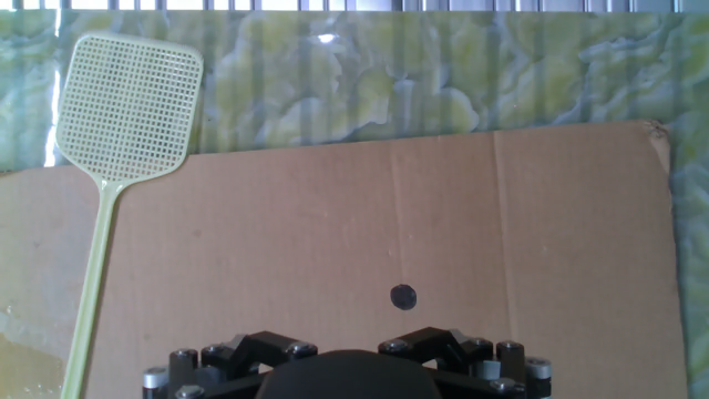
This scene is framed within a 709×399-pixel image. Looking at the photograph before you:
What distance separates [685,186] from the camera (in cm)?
42.9

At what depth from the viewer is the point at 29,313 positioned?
0.411m

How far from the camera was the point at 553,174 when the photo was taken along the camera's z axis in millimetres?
424

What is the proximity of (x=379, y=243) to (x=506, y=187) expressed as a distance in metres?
0.117

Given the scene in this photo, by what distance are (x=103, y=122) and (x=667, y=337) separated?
19.97 inches

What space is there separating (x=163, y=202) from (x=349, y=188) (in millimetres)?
154

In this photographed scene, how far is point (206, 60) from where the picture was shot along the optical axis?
421 mm

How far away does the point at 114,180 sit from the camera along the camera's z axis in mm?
412

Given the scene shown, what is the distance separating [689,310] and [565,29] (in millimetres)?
262

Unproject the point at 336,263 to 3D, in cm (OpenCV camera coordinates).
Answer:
(-1.8, 5.7, 41.8)

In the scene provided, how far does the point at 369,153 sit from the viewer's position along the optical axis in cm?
42.0

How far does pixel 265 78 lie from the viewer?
16.62 inches

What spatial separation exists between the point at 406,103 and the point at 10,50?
0.333 metres

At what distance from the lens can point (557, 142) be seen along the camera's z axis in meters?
0.425

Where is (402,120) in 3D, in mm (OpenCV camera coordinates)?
(38, -64, 425)

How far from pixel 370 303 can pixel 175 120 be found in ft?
0.729

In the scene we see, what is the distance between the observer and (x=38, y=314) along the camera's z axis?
41.1 centimetres

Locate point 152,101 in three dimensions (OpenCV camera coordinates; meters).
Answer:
(-0.170, -0.078, 0.417)
